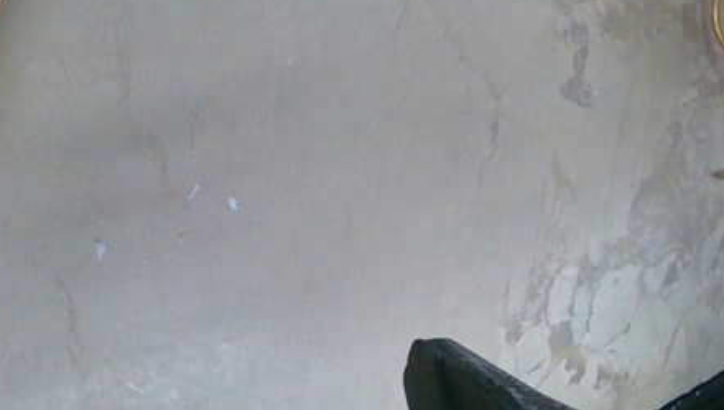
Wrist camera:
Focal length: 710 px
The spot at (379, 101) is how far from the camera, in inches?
I'd say 16.1in.
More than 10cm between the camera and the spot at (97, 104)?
yes
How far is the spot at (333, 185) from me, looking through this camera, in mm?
390mm, roughly.
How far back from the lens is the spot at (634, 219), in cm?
Roughly 54.6cm from the viewpoint.
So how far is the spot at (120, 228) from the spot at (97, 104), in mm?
I'd say 58mm.
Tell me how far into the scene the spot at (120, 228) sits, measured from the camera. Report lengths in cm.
It's about 31.8cm away.
